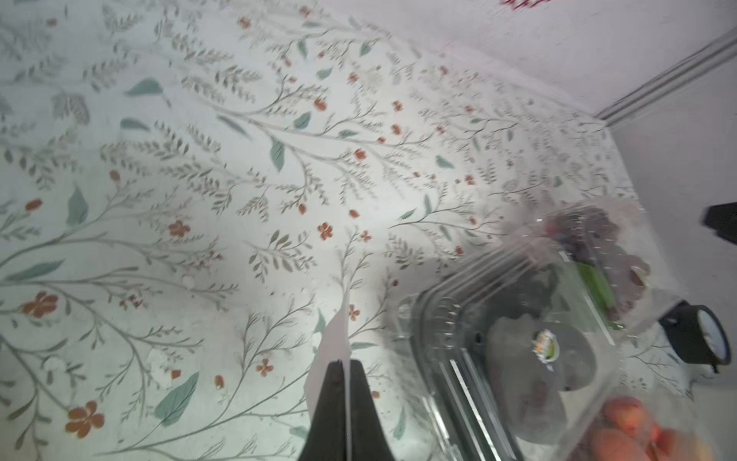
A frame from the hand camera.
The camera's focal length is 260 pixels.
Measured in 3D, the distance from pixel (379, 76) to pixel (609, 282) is 35.4 centimeters.
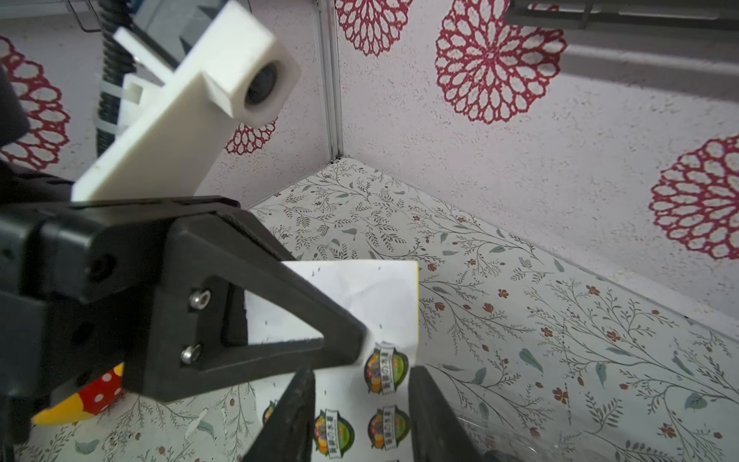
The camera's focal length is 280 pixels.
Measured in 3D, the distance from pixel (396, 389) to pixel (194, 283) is 9.1 centimeters.
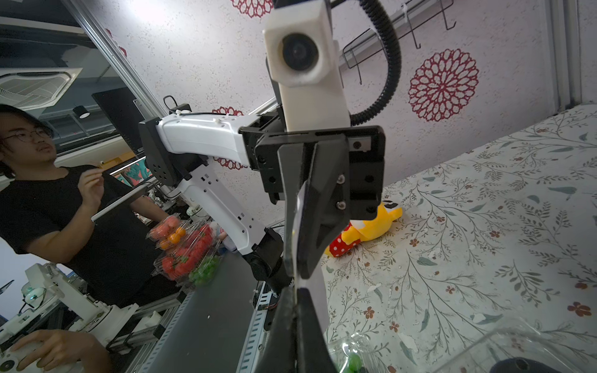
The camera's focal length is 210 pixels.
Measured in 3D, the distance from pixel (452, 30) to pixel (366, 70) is 21.4 centimeters.
